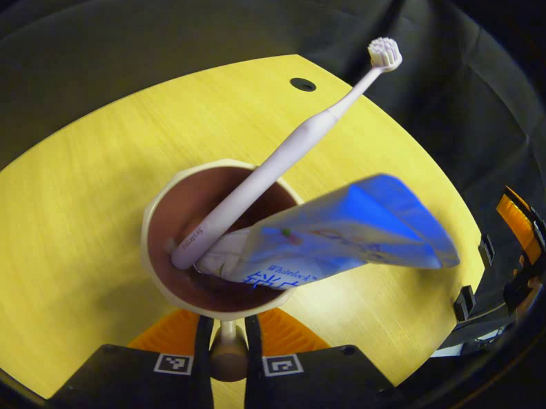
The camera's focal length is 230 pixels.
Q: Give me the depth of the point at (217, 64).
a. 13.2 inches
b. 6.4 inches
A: a
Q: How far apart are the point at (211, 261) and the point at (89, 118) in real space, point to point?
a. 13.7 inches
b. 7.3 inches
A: a
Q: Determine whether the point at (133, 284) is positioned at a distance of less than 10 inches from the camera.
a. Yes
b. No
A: a
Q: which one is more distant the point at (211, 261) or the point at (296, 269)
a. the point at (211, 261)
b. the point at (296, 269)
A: a
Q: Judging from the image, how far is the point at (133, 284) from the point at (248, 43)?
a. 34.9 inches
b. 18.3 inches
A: b
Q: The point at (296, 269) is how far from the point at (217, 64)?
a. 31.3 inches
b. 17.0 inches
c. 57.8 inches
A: b
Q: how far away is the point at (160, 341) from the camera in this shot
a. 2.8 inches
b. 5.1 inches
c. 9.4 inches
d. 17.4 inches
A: a
